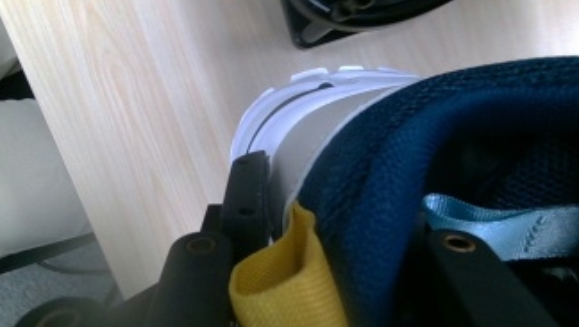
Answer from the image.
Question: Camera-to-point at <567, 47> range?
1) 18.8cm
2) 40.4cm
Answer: 2) 40.4cm

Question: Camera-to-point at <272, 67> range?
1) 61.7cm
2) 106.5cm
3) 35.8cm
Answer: 3) 35.8cm

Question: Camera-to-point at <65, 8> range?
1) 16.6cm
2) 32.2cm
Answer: 2) 32.2cm

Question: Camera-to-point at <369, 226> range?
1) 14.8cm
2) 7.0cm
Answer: 2) 7.0cm

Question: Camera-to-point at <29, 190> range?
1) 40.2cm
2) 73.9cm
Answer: 1) 40.2cm

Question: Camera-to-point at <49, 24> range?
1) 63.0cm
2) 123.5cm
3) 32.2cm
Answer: 3) 32.2cm

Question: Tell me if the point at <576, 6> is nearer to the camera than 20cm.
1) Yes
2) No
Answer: 2) No

